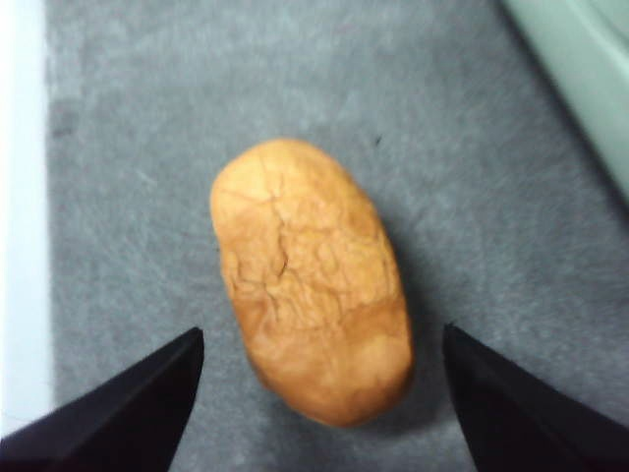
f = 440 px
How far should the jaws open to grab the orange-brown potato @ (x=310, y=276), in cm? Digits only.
4.7

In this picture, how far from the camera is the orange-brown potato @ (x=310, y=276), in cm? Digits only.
12.1

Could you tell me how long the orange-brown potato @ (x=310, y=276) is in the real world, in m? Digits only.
0.086

